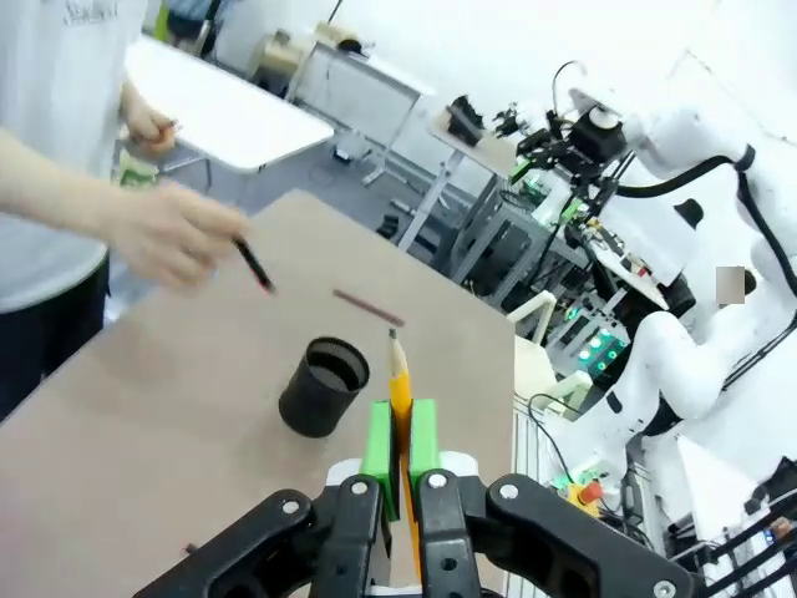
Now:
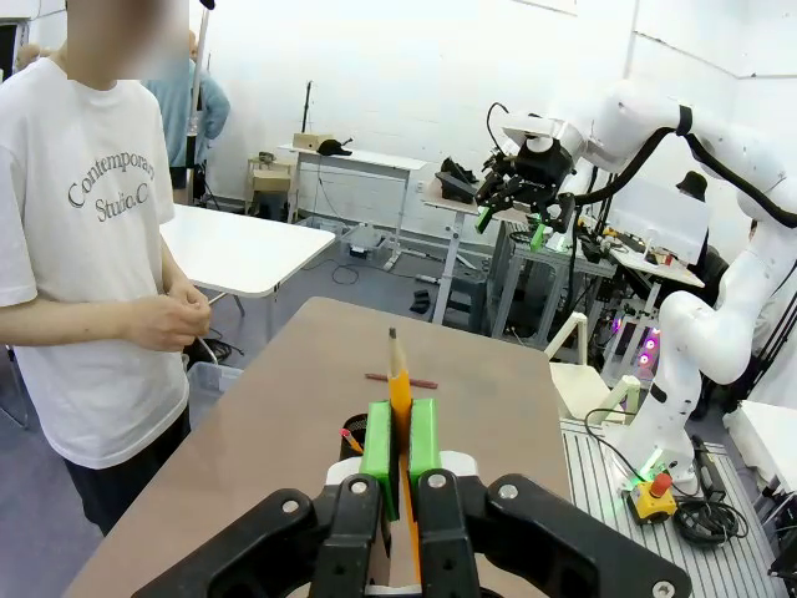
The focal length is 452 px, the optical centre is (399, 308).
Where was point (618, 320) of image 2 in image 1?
[573, 310]
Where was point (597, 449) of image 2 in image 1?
[534, 434]
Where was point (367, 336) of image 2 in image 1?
[343, 251]
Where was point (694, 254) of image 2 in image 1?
[668, 277]
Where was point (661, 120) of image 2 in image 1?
[727, 149]
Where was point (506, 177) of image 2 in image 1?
[553, 137]
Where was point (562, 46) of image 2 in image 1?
[612, 35]
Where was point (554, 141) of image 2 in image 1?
[618, 123]
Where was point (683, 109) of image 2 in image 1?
[749, 148]
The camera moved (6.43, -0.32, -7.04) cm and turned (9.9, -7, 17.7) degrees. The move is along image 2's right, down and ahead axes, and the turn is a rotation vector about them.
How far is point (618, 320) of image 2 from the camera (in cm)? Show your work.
Match in image 1: (573, 310)
Lens distortion: too large to triangulate
Estimated depth ≈ 263.7 cm
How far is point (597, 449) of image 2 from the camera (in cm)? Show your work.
Match in image 1: (534, 434)
Lens distortion: too large to triangulate
Estimated depth ≈ 95.1 cm
